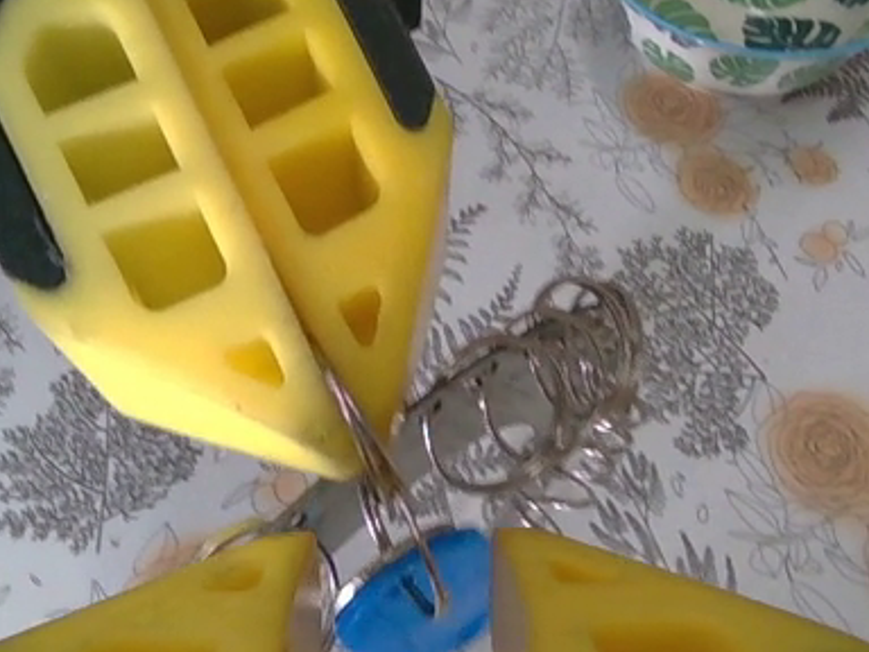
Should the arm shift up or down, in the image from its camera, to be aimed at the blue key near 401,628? down
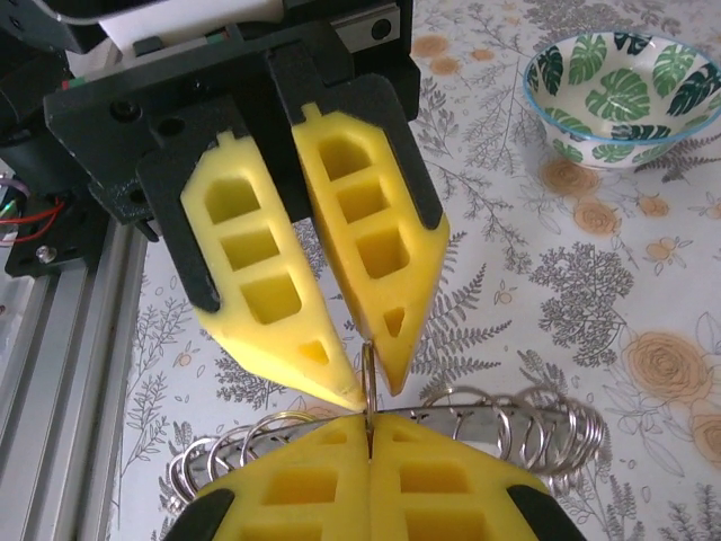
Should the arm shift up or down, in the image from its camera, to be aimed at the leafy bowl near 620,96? up
